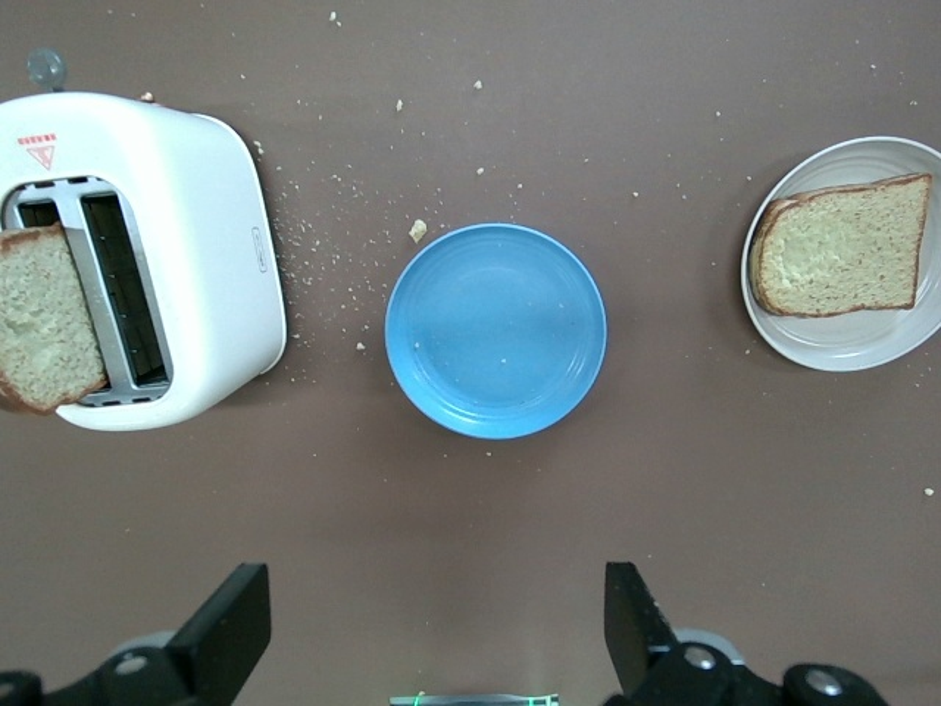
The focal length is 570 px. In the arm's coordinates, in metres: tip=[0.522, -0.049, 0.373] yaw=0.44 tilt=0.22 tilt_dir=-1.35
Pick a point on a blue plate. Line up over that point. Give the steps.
Blue plate: pixel (494, 322)
Going straight down, the gripper lands at: (483, 305)
Gap right in the image: about 0.010 m
Gap up in the image: about -0.017 m
Image right, in the arm's axes = (cos(yaw), sin(yaw)) = (cos(0.44), sin(0.44)) = (0.905, 0.426)
Image up, in the arm's axes = (-sin(yaw), cos(yaw)) = (-0.426, 0.905)
Move = gap right * image right + gap up * image up = 0.010 * (0.905, 0.426) + (-0.017) * (-0.426, 0.905) = (0.016, -0.011) m
Goal = tip + move = (0.522, -0.049) + (0.016, -0.011) = (0.538, -0.060) m
Distance to move = sqrt(0.016^2 + (-0.011)^2) = 0.019 m
Lined up before moving (within 0.02 m)? 0.019 < 0.02, so yes
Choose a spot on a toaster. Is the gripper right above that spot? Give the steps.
Toaster: pixel (152, 190)
Going straight down, the gripper lands at: (483, 305)
Gap right in the image: about -0.203 m
Gap up in the image: about 0.107 m
Image right, in the arm's axes = (cos(yaw), sin(yaw)) = (cos(0.44), sin(0.44)) = (0.905, 0.426)
Image up, in the arm's axes = (-sin(yaw), cos(yaw)) = (-0.426, 0.905)
Move = gap right * image right + gap up * image up = -0.203 * (0.905, 0.426) + 0.107 * (-0.426, 0.905) = (-0.229, 0.010) m
Goal = tip + move = (0.522, -0.049) + (-0.229, 0.010) = (0.293, -0.039) m
Distance to move = sqrt((-0.229)^2 + 0.010^2) = 0.229 m
Lined up (within 0.02 m)? 0.229 >= 0.02, so no
